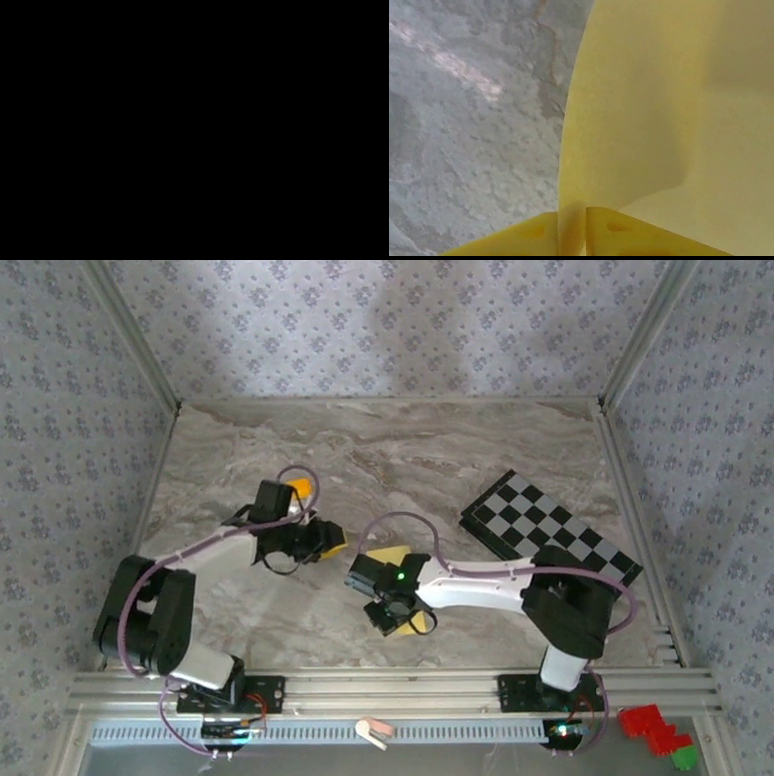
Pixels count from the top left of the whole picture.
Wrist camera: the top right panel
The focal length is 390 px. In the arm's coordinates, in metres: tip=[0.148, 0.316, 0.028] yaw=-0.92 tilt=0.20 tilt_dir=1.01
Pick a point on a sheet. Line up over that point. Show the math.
Sheet: at (748, 42)
Where the gripper would land: (576, 226)
Offset right in the image ≈ 0.041 m
Offset up in the image ≈ 0.043 m
Image right, in the arm's axes = (cos(yaw), sin(yaw)) = (cos(-0.92), sin(-0.92)) = (0.606, -0.796)
Image up, in the arm's axes = (-sin(yaw), cos(yaw)) = (0.796, 0.606)
Move = offset right · image right + offset up · image up = 0.041 · (0.606, -0.796) + 0.043 · (0.796, 0.606) = (0.059, -0.007) m
New position = tip + move = (0.148, 0.316) + (0.059, -0.007) = (0.207, 0.309) m
Distance to move = √(0.059² + (-0.007)²) = 0.059 m
Lined up to begin with (within 0.02 m)? 0.059 ≥ 0.02, so no
